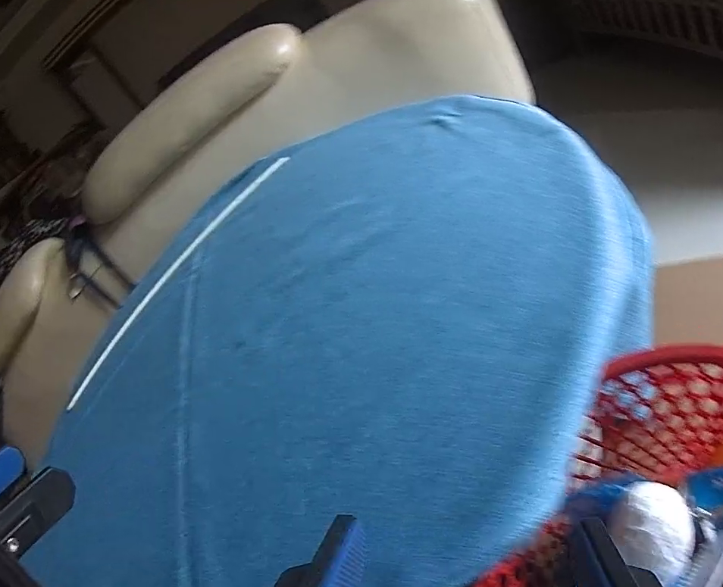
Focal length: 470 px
Out of the spot at x=662, y=146 and the spot at x=467, y=437, the one further from the camera is the spot at x=662, y=146.
The estimated distance from the spot at x=410, y=342 to the spot at x=235, y=185 is 68.9 centimeters.
Between the spot at x=235, y=185 and the spot at x=317, y=156, the more distant from the lens is the spot at x=235, y=185.
The spot at x=539, y=69 is more remote from the camera than the spot at x=674, y=152 by 106.9 centimeters.
Along the camera's viewing axis, the spot at x=410, y=342 is 29.2 centimeters out.
